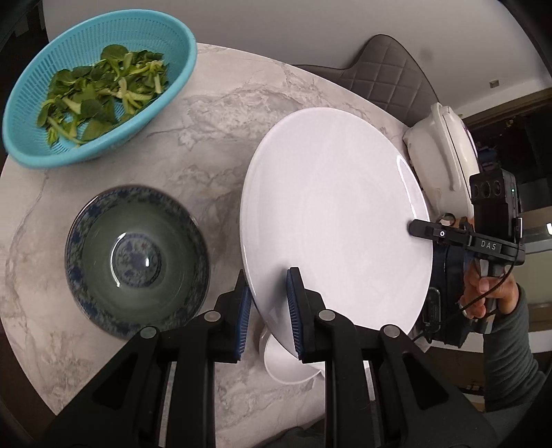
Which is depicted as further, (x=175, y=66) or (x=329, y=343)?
(x=175, y=66)

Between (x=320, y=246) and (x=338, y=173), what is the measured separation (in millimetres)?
67

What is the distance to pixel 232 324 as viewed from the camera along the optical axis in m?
0.076

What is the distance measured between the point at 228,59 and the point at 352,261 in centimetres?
36.2

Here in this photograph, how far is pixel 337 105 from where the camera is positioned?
38.6cm

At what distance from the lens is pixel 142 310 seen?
0.630 ft

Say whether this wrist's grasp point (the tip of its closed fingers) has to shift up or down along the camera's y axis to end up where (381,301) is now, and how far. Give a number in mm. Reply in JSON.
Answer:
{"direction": "down", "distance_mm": 37}

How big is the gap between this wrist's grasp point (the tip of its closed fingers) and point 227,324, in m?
0.058

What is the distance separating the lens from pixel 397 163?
0.192 m

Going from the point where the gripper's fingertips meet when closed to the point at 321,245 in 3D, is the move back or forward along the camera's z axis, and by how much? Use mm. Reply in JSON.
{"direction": "forward", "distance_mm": 23}

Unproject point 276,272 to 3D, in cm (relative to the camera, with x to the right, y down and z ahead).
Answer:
(0.3, 2.9, 12.4)

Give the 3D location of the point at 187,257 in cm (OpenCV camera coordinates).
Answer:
(-8.7, 3.5, 21.0)

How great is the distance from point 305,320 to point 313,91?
16.54 inches

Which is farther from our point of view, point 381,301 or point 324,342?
point 381,301

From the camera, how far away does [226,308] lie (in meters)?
0.086

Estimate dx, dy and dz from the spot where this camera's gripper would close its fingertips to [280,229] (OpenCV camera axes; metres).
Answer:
(0.007, -0.031, 0.004)

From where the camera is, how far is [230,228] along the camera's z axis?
258 mm

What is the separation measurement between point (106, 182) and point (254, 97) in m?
0.249

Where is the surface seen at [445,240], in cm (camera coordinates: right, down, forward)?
(19.0, 1.8, 17.0)

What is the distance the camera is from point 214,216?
0.251m

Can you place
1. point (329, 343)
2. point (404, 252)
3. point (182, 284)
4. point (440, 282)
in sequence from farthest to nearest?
point (440, 282) > point (182, 284) > point (404, 252) > point (329, 343)

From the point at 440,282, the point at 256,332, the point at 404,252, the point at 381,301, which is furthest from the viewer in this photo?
the point at 440,282

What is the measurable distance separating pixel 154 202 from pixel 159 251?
5.8 centimetres

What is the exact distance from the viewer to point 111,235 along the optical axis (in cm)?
18.3

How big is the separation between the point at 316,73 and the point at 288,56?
0.159m

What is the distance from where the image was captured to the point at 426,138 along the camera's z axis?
0.408 m

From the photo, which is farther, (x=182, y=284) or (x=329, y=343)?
(x=182, y=284)
